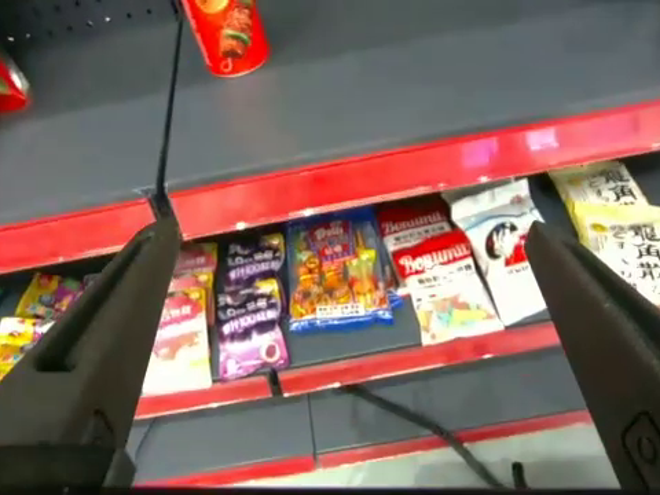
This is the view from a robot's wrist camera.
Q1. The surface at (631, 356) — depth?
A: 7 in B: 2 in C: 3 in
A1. C

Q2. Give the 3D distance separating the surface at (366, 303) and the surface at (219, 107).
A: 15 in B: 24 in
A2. A

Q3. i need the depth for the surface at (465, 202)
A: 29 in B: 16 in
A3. A

